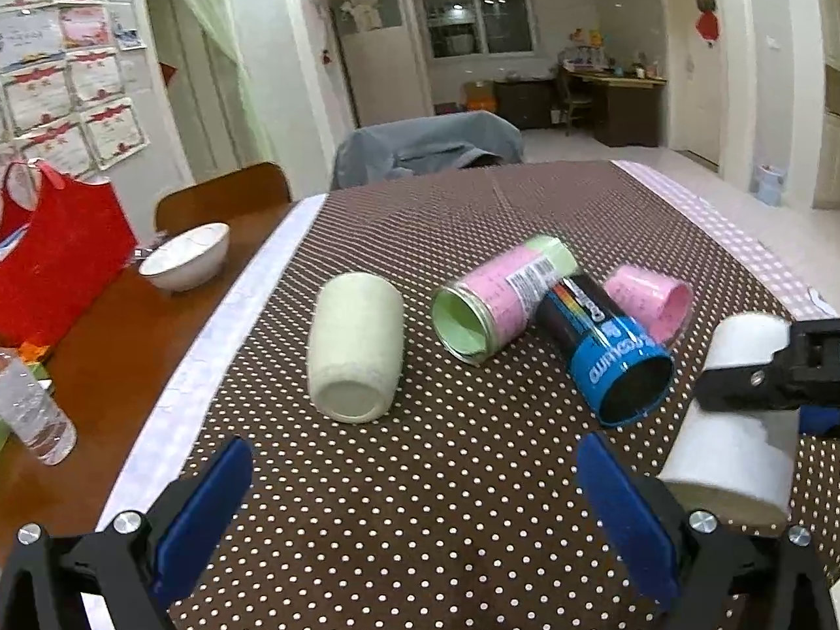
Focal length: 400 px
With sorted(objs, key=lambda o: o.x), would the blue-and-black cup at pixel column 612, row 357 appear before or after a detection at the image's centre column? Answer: After.
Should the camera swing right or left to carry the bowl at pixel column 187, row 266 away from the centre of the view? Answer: Right.
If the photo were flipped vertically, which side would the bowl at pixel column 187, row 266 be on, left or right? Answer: Left.
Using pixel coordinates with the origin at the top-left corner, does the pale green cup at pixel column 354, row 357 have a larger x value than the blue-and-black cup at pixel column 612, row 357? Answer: No.
